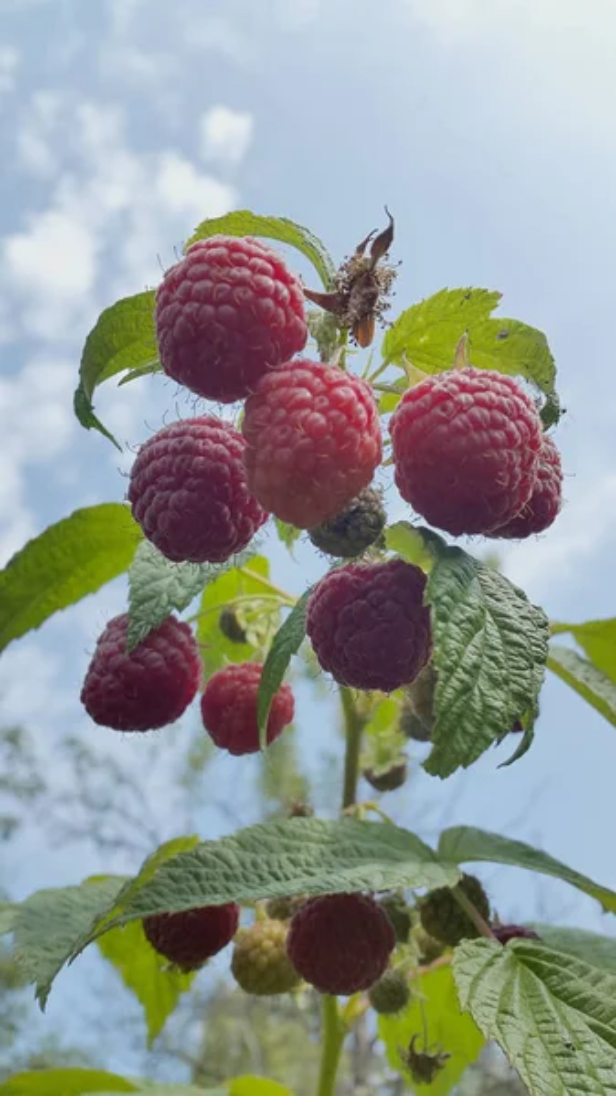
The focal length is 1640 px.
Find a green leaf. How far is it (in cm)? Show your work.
Location: (282, 866)
Edge pixels: (103, 914), (454, 866)
Apparent span = √((454 − 103)² + (914 − 866)²) = 354 px
Actual span ≈ 5.2 cm
Distance from the camera = focal length × actual span / apparent span = 1640 × 5.2 / 354 = 24.1 cm
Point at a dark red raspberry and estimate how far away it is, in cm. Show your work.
Location: (309, 441)
Edge pixels: (298, 526), (320, 362)
Apparent span = √((320 − 298)² + (526 − 362)²) = 165 px
Actual span ≈ 2.1 cm
Distance from the camera = focal length × actual span / apparent span = 1640 × 2.1 / 165 = 20.9 cm
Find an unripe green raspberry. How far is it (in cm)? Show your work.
Location: (264, 959)
Edge pixels: (256, 921), (269, 996)
Apparent span = √((269 − 256)² + (996 − 921)²) = 76 px
Actual span ≈ 1.3 cm
Distance from the camera = focal length × actual span / apparent span = 1640 × 1.3 / 76 = 28.1 cm
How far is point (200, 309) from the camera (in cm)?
21.4
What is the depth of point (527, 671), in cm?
20.4
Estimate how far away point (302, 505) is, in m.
0.21
